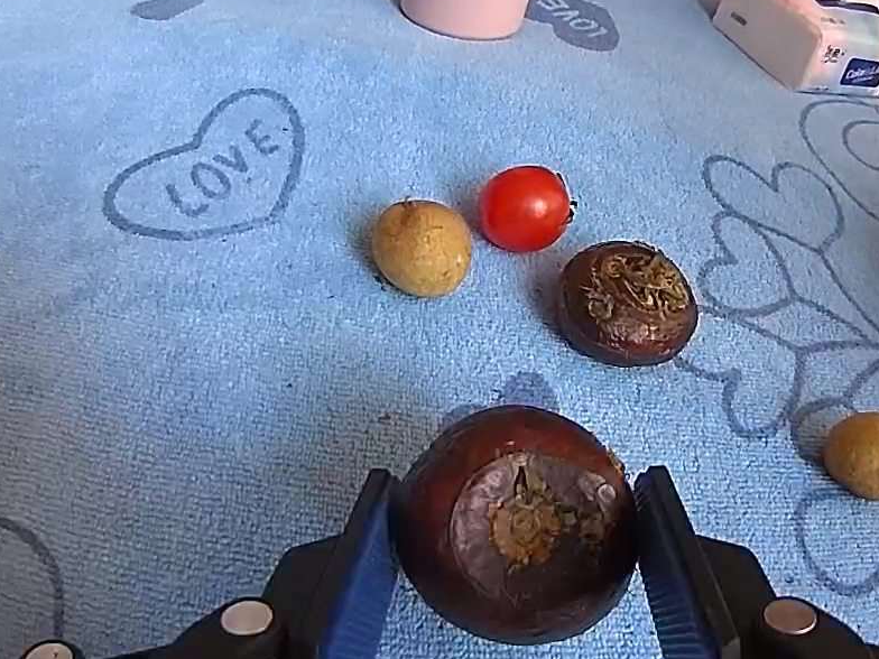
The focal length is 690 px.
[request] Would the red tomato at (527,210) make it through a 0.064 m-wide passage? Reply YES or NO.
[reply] YES
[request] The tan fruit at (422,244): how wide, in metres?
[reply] 0.026 m
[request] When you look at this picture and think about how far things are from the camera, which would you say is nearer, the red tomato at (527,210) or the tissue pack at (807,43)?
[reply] the red tomato
